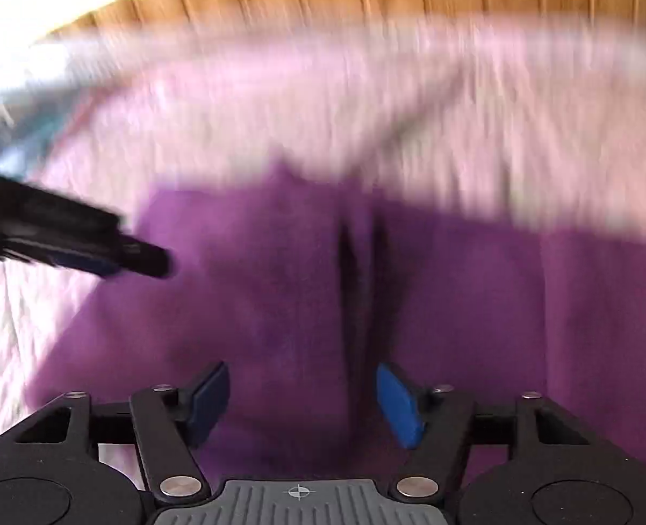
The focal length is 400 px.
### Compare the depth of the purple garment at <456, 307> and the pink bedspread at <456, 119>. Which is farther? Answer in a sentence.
Seen from the camera, of the purple garment at <456, 307> and the pink bedspread at <456, 119> the further one is the pink bedspread.

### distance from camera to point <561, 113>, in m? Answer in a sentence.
Measured from the camera, point <561, 113> is 0.344 metres away.

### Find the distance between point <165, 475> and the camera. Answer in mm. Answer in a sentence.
The estimated depth of point <165, 475> from the camera is 57 millimetres.

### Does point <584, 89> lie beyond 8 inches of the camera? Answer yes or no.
yes

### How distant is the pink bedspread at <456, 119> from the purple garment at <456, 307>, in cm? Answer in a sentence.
distance from the purple garment at <456, 307> to the pink bedspread at <456, 119> is roughly 22.4 centimetres

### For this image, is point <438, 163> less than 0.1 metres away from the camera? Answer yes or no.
no

